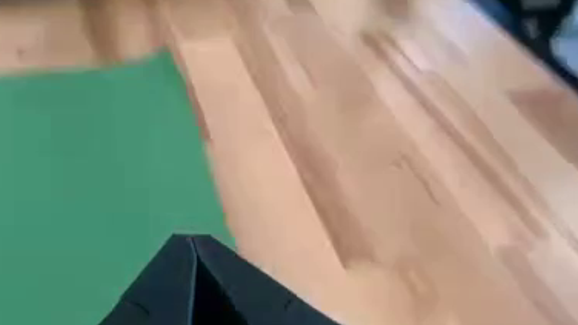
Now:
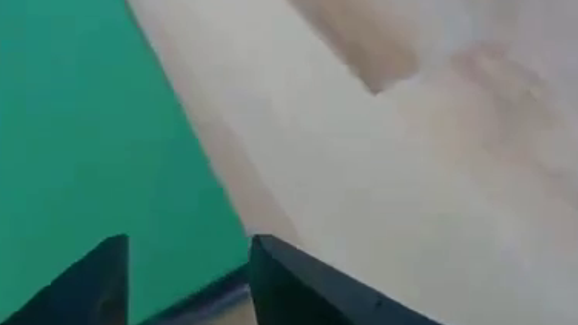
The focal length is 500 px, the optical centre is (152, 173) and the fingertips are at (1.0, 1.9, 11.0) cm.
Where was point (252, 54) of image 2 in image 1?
[279, 221]
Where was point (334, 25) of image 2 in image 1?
[329, 216]
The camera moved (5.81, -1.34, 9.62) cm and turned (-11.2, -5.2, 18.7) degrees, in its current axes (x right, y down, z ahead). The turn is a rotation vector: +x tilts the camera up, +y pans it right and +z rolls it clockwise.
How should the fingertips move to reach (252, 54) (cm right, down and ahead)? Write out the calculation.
Match in image 1: (279, 221)
Lens distortion: small
Corrected for the turn = (279, 221) rotated by (11.2, 5.2, -18.7) degrees = (322, 72)
Parallax in x = 322 - 252 = 70 px
Pixels from centre = 322 - 152 = 170 px
Depth = (focal length * move right - pixels from centre * move ahead) / parallax = (500 * 5.81 - 170 * 9.62) / 70 = (2905 - 1635.4) / 70 = 1269.6 / 70 = 18.1 cm
Right of the camera = (x - centre x) * depth / focal length = (252 - 152) * 18.1 / 500 = 3.6 cm
Down from the camera = (y - centre y) * depth / focal length = (54 - 173) * 18.1 / 500 = -4.3 cm
From the fingertips = (right, down, depth) - fingertips = (3.6, -4.3, 18.1) - (1.0, 1.9, 11.0) = (2.6, -6.2, 7.1) cm
Between the fingers? no
